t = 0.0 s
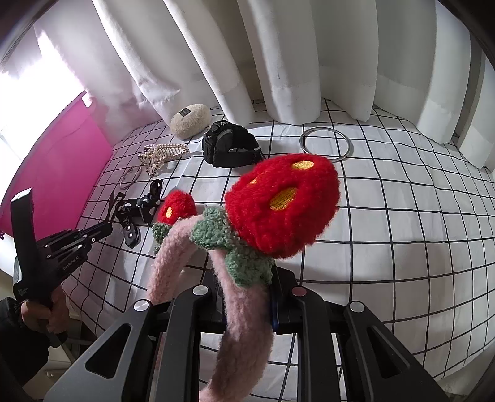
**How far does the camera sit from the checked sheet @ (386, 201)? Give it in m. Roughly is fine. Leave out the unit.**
0.18

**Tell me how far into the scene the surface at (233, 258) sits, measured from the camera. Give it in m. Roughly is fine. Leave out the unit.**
0.08

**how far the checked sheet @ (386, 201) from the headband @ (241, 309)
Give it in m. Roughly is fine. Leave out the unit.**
0.20

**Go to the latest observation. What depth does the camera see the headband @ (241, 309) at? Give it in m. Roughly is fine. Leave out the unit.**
0.07

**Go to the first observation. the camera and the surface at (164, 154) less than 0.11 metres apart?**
no

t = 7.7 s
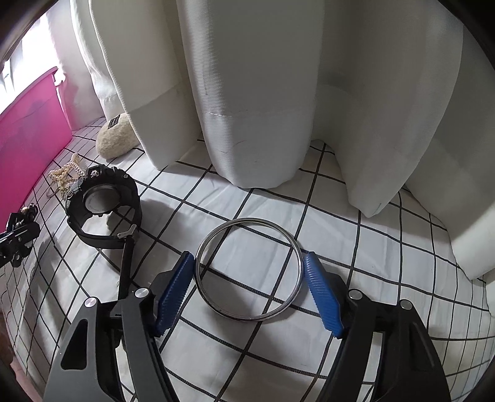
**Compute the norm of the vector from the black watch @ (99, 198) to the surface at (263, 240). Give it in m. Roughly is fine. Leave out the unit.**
0.14

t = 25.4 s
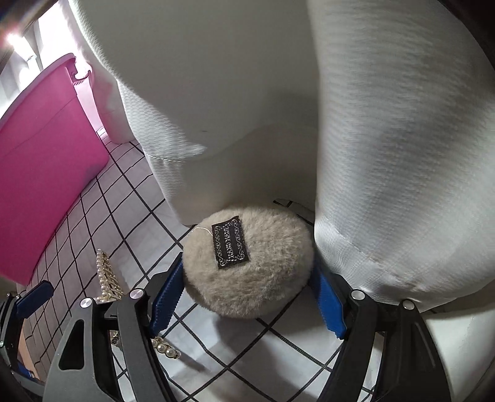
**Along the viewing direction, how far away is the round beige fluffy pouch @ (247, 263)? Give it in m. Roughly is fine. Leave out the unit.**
0.09

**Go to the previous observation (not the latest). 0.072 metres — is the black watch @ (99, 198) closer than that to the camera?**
no

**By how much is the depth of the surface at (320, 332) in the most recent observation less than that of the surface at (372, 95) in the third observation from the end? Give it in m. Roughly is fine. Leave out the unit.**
0.11

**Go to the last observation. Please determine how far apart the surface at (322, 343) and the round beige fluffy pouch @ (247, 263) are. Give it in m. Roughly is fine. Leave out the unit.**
0.08

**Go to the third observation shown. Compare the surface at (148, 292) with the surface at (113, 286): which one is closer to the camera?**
surface at (148, 292)

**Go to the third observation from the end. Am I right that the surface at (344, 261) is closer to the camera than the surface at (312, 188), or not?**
no

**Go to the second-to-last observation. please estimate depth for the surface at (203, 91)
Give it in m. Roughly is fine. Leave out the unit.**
0.10

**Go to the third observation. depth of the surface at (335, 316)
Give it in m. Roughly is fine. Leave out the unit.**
0.07

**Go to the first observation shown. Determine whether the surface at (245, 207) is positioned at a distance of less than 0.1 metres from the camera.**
yes

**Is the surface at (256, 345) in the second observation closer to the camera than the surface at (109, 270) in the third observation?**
yes

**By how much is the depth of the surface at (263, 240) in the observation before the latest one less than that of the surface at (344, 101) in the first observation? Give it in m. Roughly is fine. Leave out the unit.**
0.12

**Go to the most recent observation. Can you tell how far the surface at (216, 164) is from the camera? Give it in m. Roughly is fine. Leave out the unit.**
0.09

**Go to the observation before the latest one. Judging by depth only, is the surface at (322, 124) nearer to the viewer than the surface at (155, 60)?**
no

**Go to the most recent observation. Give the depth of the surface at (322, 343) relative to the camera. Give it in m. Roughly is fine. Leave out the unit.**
0.09

